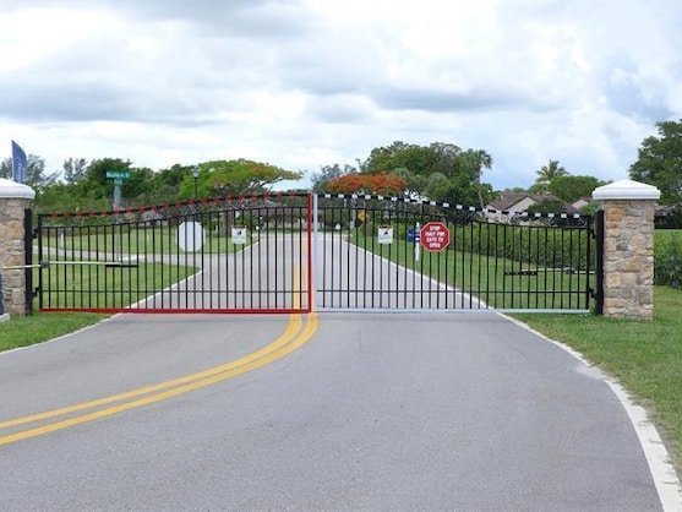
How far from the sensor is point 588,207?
241 ft

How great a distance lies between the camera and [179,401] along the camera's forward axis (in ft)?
28.5

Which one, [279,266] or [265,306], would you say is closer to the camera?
[265,306]

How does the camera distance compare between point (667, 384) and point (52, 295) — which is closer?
point (667, 384)

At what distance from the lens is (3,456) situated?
6.68 meters

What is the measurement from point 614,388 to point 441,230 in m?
6.82

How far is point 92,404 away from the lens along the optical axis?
8.48 metres

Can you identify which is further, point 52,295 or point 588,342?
point 52,295

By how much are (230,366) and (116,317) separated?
18.7ft

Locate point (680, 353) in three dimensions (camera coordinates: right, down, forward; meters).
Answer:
(4.25, 1.22, 11.47)

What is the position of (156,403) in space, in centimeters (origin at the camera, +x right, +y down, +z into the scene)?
(-174, 139, 856)

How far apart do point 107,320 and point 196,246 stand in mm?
2169

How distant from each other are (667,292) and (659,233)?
511 centimetres

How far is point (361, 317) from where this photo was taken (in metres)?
15.7

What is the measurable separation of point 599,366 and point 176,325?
6951 millimetres

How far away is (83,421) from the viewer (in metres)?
7.79

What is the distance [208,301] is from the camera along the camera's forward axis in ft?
65.9

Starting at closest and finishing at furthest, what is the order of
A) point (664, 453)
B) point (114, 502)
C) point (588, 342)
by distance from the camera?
point (114, 502) → point (664, 453) → point (588, 342)

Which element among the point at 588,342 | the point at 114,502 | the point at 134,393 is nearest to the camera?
the point at 114,502

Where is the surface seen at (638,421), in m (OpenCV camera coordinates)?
(2.62, 1.46, 8.07)

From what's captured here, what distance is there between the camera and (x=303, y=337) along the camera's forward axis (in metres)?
13.3

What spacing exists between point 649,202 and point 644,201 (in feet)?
0.31

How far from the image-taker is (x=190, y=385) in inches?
374
